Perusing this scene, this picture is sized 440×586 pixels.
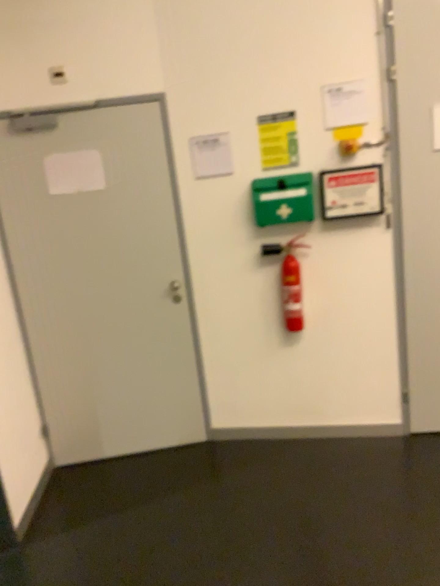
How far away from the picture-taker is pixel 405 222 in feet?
8.56

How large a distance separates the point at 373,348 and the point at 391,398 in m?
0.33

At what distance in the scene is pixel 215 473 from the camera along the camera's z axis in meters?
2.73

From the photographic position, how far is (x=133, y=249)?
2.78 meters

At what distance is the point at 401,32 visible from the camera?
7.93 ft

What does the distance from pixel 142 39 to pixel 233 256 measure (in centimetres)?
123

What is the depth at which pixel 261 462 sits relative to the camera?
110 inches

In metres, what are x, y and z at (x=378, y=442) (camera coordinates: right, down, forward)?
(0.91, 0.89, 2.85)

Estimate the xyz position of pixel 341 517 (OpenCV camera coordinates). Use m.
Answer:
(0.56, 1.06, 2.28)

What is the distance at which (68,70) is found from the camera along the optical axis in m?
2.56

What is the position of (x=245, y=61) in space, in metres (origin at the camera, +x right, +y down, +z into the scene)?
(0.13, -1.15, 2.54)

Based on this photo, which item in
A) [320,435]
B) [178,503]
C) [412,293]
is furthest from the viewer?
[320,435]

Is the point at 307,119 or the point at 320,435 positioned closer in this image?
the point at 307,119

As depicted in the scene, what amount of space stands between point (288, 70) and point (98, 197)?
119 centimetres

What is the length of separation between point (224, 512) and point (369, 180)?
180cm

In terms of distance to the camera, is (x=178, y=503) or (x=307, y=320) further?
(x=307, y=320)

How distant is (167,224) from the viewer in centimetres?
278

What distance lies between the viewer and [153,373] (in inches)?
116

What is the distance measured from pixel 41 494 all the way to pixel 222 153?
2.11 m

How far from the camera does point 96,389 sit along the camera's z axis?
2924 millimetres

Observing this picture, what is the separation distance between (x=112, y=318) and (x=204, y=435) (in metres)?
0.92

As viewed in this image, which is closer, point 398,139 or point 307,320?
point 398,139

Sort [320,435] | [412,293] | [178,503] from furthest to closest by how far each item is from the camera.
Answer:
1. [320,435]
2. [412,293]
3. [178,503]
